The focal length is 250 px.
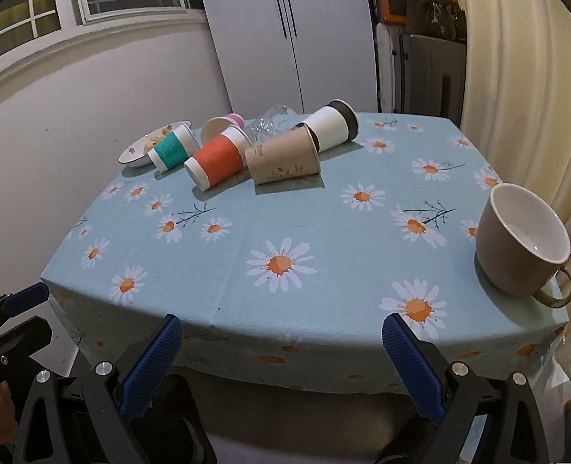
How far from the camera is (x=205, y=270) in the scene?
0.809ft

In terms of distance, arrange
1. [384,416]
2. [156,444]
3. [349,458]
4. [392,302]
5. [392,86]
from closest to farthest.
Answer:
[392,302] < [156,444] < [349,458] < [384,416] < [392,86]

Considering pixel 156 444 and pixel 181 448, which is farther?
pixel 181 448

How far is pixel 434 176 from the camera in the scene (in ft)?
0.983

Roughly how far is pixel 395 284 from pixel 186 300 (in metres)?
0.195

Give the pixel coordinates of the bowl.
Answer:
(134,154)

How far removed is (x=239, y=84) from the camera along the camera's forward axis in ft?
4.804

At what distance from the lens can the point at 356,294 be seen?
0.199 meters

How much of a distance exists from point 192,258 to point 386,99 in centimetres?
151.1

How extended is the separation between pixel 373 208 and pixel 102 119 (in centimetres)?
94.5

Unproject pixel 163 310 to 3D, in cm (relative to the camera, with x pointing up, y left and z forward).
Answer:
(-7.6, 12.0, 21.6)

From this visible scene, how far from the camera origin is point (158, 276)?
25.1 centimetres

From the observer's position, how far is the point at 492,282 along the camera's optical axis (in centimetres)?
16.6

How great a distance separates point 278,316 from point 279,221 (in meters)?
0.116

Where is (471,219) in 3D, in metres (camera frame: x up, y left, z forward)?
(0.020, -0.221, 0.235)

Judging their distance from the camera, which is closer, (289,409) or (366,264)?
(366,264)

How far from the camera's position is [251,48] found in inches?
49.93

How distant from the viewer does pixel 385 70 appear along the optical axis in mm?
1171
